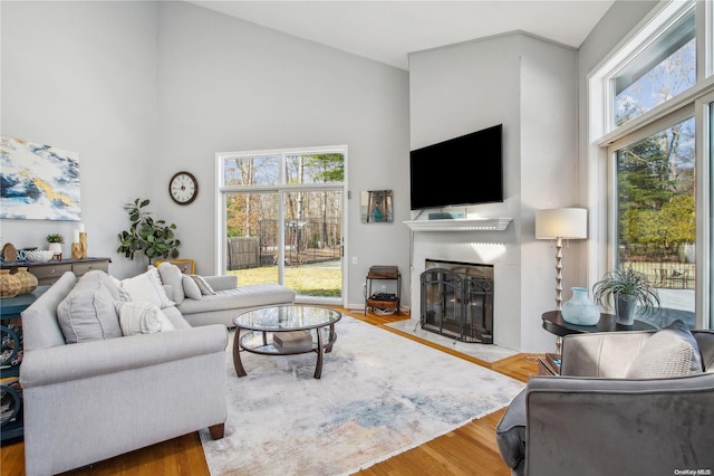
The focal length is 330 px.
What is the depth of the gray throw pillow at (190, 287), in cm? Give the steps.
Opposite edges: (187, 274), (194, 299)
Real size ≈ 29.1 cm
Size in pixels = √((194 − 187)² + (299 − 274)²) = 26 px
Distance = focal length × real size ÷ size in pixels = 330 × 29.1 ÷ 26 = 369.3 cm
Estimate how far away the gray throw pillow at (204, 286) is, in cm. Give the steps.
Opposite edges: (194, 274), (210, 295)
Real size ≈ 31.2 cm
Size in pixels = √((210 − 194)² + (295 − 274)²) = 26 px
Distance = focal length × real size ÷ size in pixels = 330 × 31.2 ÷ 26 = 396.0 cm
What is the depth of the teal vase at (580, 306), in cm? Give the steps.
Opposite edges: (560, 309), (600, 309)
Real size ≈ 27.2 cm
Size in pixels = 600 − 560 = 40 px
Distance = focal length × real size ÷ size in pixels = 330 × 27.2 ÷ 40 = 224.4 cm
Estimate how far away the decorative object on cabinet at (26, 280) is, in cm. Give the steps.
Opposite edges: (24, 267), (24, 294)
Real size ≈ 19.9 cm
Size in pixels = 294 − 267 = 27 px
Distance = focal length × real size ÷ size in pixels = 330 × 19.9 ÷ 27 = 243.2 cm
